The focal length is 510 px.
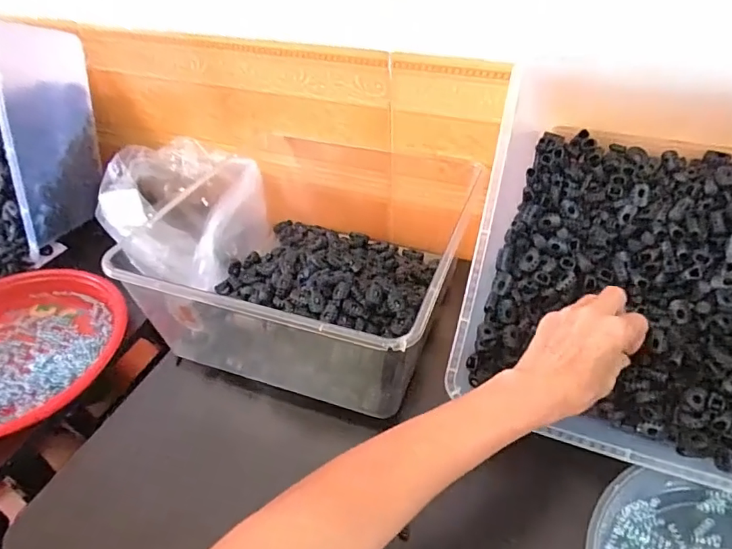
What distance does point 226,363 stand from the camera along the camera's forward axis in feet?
1.73

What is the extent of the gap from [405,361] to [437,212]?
0.24 metres

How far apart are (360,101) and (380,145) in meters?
0.06

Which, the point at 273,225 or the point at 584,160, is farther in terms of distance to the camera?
the point at 273,225

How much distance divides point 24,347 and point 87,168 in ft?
0.95

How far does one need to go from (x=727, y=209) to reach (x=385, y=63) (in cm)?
36.5

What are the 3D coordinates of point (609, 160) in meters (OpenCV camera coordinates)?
(0.237, -0.111, 0.494)

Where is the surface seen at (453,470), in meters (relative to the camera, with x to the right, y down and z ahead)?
(0.056, 0.126, 0.326)

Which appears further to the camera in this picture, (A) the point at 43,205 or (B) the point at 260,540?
(A) the point at 43,205

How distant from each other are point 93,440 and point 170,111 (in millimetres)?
471

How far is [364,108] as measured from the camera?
0.61 meters

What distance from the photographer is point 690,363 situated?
41.9cm

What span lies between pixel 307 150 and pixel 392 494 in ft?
1.59

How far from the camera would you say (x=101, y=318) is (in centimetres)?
62.1

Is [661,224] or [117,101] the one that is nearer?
[661,224]

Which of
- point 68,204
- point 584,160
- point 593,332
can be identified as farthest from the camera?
point 68,204

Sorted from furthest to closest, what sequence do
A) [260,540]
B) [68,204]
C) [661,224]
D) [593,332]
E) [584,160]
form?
[68,204]
[584,160]
[661,224]
[593,332]
[260,540]

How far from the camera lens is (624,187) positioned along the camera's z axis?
0.49 m

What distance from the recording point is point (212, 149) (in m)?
0.73

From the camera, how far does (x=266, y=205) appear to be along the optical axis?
73.0 centimetres

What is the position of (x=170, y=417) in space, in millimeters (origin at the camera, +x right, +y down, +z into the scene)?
(-218, 160, 574)

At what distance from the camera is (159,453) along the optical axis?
0.57 m

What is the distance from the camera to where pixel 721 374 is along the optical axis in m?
0.39
